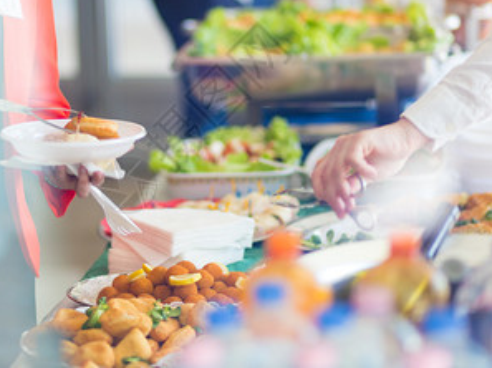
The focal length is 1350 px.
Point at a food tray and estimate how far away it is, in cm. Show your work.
Pixel: (317, 73)
Endpoints: (174, 67), (436, 73)
Size in the image = sqrt((436 - 174)^2 + (73 - 67)^2) = 262 px
Physical size ≈ 59.1 cm
Distance = focal length * physical size / size in the image = 1350 * 59.1 / 262 = 304.5 cm
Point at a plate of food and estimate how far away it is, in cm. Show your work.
Pixel: (234, 204)
Endpoints: (100, 222), (299, 209)
Size in the image = sqrt((299 - 100)^2 + (222 - 209)^2) = 199 px
Physical size ≈ 31.8 cm
Distance = focal length * physical size / size in the image = 1350 * 31.8 / 199 = 215.7 cm
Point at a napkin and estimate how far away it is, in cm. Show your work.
Pixel: (181, 239)
Endpoints: (110, 249), (254, 231)
Size in the image = sqrt((254 - 110)^2 + (249 - 231)^2) = 145 px
Physical size ≈ 20.6 cm
Distance = focal length * physical size / size in the image = 1350 * 20.6 / 145 = 191.8 cm
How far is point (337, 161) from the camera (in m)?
1.766
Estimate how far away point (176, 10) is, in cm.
405.2
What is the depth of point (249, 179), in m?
2.372
